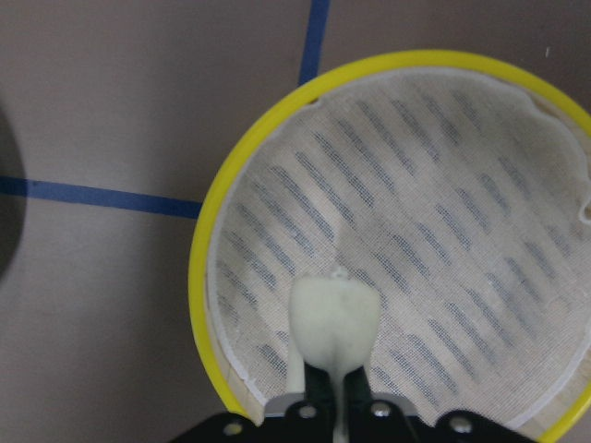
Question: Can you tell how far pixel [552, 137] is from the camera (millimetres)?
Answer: About 209 mm.

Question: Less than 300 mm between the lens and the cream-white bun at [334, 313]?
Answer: yes

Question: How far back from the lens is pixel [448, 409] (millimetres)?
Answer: Roughly 239 mm from the viewpoint.

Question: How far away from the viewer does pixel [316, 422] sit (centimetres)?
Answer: Its depth is about 10.9 cm.

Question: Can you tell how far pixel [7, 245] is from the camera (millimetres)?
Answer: It's about 243 mm away.

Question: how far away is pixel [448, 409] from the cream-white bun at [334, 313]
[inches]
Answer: It comes to 5.4 in.

